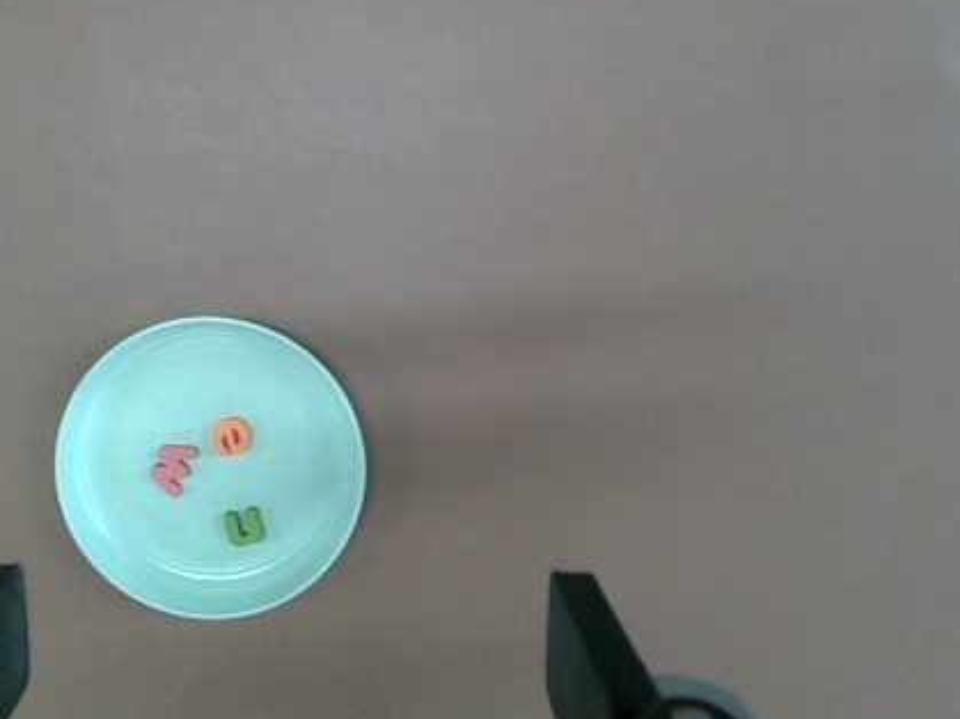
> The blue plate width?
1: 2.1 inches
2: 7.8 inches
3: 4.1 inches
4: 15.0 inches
2
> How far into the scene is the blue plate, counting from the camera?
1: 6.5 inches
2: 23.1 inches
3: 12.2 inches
2
